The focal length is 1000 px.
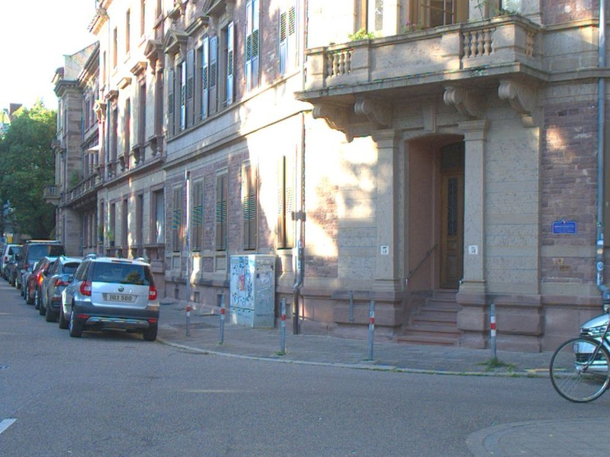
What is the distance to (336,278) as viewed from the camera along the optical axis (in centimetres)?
2079

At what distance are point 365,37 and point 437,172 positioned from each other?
327 centimetres

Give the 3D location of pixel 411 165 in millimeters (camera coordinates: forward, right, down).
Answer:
(20105, 2113, -1198)

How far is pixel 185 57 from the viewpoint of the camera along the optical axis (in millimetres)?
32262

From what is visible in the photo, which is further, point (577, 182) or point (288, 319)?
point (288, 319)

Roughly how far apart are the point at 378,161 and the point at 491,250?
9.86 feet

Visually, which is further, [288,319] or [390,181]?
[288,319]

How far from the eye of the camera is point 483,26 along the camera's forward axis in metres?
17.9

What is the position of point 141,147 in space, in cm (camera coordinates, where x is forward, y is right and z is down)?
(3975, -652, -306)

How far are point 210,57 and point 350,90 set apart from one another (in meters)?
10.2

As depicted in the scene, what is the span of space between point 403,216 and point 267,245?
4.13 meters

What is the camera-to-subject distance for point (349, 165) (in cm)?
2071

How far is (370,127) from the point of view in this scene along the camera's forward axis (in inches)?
802

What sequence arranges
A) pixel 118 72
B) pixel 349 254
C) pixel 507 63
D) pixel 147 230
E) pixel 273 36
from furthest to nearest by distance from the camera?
pixel 118 72
pixel 147 230
pixel 273 36
pixel 349 254
pixel 507 63

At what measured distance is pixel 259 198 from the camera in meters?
24.7

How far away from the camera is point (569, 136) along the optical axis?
17869 mm

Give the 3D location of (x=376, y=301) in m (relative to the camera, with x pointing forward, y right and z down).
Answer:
(20.03, 1.43, 1.40)

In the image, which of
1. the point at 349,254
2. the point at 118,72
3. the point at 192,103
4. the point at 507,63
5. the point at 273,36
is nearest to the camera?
the point at 507,63

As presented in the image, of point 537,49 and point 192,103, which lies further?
point 192,103

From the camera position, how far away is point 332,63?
1991cm

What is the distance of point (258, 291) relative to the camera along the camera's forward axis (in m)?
22.9

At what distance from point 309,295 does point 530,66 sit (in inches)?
262

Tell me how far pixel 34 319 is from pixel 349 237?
22.5 ft
